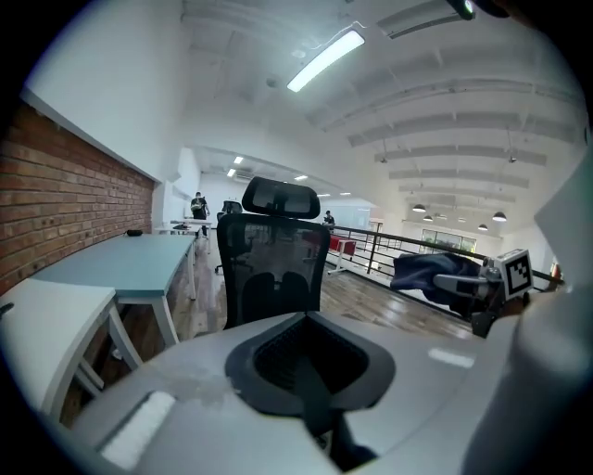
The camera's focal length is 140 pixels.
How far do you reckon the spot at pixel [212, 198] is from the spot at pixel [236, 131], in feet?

~10.6 ft.

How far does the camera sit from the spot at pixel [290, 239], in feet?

~2.1 ft.

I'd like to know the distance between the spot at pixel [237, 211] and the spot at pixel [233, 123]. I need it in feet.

~5.6 ft.

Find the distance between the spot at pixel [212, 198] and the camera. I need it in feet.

~14.7 ft.

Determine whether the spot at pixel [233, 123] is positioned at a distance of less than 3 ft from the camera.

No.

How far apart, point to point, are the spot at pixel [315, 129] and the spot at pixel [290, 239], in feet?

~11.7 ft.

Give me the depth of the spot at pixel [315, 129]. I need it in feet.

~9.4 ft.

